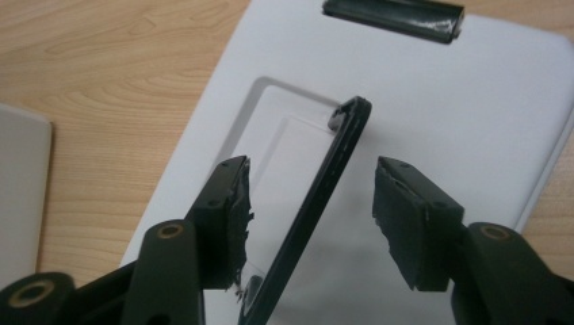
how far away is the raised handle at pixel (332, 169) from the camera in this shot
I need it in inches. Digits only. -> 4.1
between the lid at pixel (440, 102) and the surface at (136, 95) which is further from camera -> surface at (136, 95)
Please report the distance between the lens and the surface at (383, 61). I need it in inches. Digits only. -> 6.0
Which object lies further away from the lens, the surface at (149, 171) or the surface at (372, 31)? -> surface at (149, 171)
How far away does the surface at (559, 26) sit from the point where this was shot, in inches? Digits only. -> 5.8
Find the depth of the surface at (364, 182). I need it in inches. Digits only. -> 6.0
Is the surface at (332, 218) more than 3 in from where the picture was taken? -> Yep
